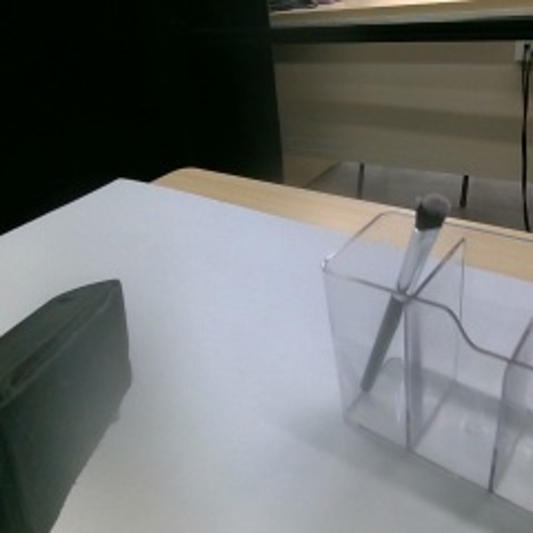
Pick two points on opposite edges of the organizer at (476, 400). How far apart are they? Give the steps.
Real size ≈ 11.2 cm
Edges: (442, 466), (514, 237)
Size in pixels = √((514 − 442)² + (466 − 237)²) = 240 px
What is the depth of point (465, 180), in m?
1.969
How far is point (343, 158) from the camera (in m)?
1.765
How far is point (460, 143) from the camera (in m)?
1.472
